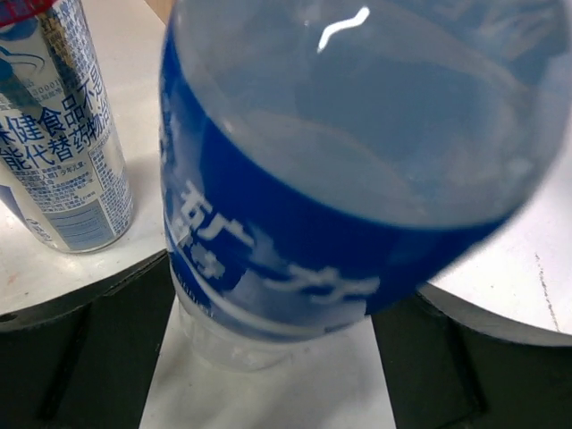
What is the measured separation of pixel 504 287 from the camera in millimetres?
237

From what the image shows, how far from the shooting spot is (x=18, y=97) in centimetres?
9.5

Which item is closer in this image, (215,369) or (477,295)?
(215,369)

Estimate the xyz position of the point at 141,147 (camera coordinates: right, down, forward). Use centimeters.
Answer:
(-9.1, -4.4, 22.1)

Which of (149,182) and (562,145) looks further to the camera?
(562,145)

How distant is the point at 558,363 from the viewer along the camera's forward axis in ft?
0.15

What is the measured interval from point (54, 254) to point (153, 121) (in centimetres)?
10.3

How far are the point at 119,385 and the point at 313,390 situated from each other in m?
0.11

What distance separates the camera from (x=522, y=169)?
0.30 metres

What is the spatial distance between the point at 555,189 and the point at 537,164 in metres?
0.03

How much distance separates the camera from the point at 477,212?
26.5 cm

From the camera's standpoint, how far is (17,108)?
9.8cm

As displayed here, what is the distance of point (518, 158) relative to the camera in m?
0.31

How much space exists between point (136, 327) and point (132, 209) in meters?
0.10

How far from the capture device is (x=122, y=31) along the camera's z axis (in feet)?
0.86

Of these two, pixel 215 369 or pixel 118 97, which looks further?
pixel 118 97

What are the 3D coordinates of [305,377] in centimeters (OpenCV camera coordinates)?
(1.1, 8.4, 18.1)
